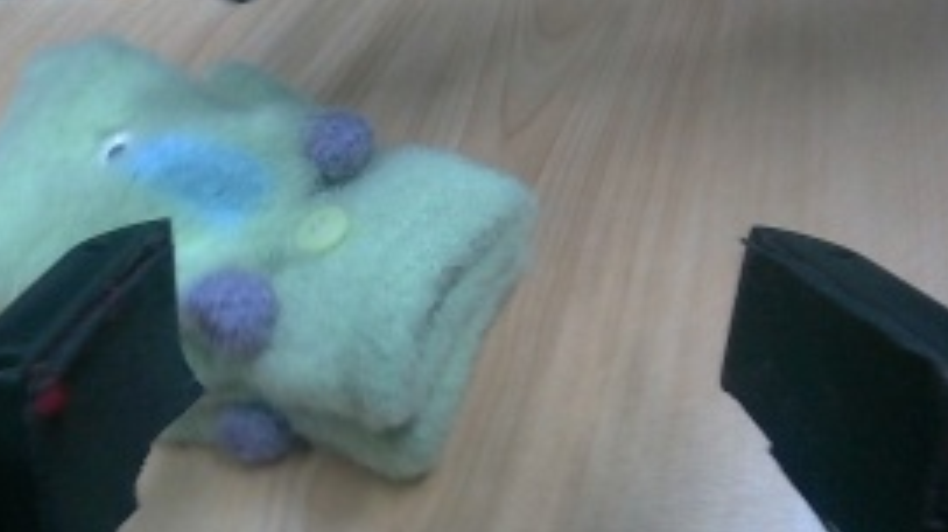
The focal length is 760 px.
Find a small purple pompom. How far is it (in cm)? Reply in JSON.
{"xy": [341, 134], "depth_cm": 14.8}
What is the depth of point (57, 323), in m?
0.07
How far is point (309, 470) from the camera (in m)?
0.15
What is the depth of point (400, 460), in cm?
13.6
